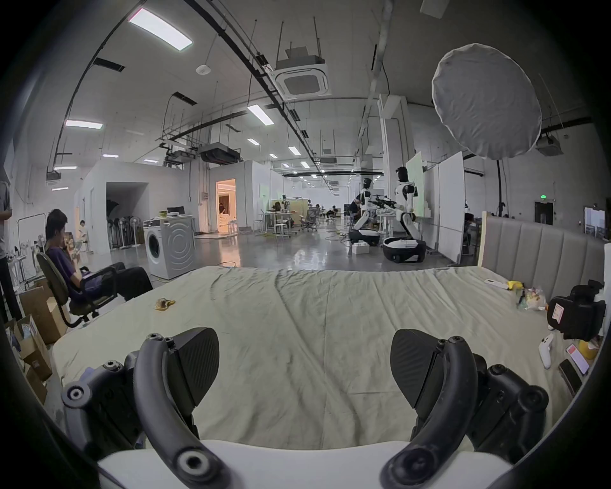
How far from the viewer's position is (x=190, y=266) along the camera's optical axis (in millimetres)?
2339

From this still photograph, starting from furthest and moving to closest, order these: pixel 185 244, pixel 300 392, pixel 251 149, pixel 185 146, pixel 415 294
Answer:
pixel 251 149 > pixel 185 146 > pixel 185 244 > pixel 415 294 > pixel 300 392

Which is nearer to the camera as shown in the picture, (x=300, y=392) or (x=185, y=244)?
(x=300, y=392)

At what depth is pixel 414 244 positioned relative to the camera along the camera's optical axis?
249.7 cm

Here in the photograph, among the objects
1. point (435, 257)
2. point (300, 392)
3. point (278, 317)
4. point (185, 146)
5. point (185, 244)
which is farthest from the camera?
point (185, 146)

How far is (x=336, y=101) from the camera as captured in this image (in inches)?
199.16

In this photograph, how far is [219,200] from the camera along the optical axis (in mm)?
6918

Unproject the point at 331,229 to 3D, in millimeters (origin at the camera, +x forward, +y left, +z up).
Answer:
(6365, -913, 586)

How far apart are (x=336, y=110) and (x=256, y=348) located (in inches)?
292.19

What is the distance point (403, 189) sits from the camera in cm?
246.9

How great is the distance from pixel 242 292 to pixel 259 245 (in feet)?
13.051

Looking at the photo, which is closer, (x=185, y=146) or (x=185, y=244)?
(x=185, y=244)

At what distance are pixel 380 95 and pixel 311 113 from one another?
2.673 metres

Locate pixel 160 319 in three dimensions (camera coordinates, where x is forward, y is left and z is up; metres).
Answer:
(0.483, 0.524, -0.266)

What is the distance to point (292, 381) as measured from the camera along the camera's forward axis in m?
0.313

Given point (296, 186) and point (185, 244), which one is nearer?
point (185, 244)

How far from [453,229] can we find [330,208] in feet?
16.632

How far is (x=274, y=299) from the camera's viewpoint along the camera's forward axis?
2.253 ft

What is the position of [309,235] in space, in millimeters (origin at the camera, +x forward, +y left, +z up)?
(5601, -126, 305)

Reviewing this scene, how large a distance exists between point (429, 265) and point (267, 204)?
20.953 feet

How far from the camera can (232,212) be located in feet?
22.829

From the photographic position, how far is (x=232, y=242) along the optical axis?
502.3 centimetres

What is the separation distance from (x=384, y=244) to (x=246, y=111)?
4832 mm
